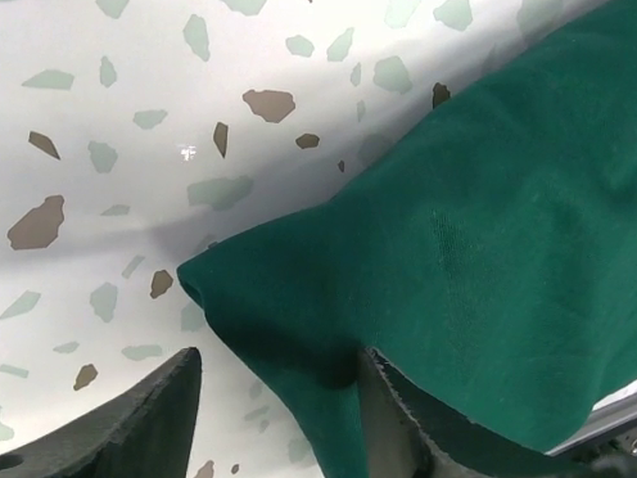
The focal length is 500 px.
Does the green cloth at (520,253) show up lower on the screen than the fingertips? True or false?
False.
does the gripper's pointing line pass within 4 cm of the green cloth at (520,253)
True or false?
False.
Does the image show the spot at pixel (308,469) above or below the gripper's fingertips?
The spot at pixel (308,469) appears below the gripper's fingertips in the image.
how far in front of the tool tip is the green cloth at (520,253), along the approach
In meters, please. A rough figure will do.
0.04 m from the fingertips.
